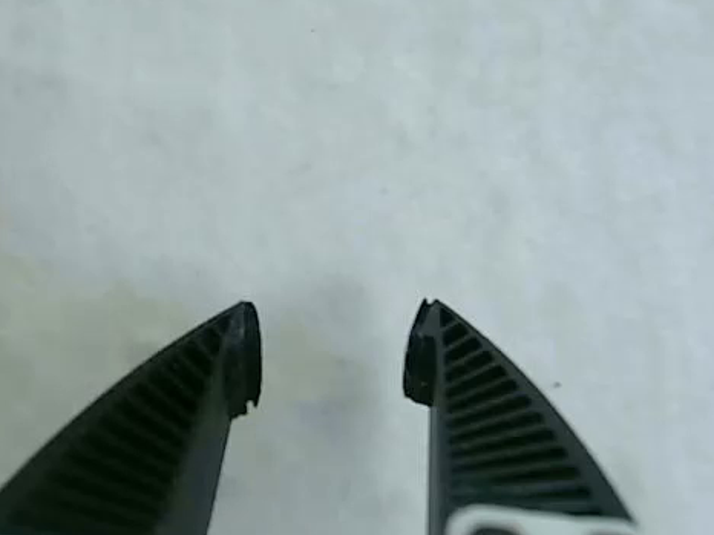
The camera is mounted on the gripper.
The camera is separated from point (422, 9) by 20.9 cm.
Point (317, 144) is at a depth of 20.1 cm.
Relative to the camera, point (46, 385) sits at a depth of 18.2 cm.
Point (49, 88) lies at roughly 19.1 cm from the camera.
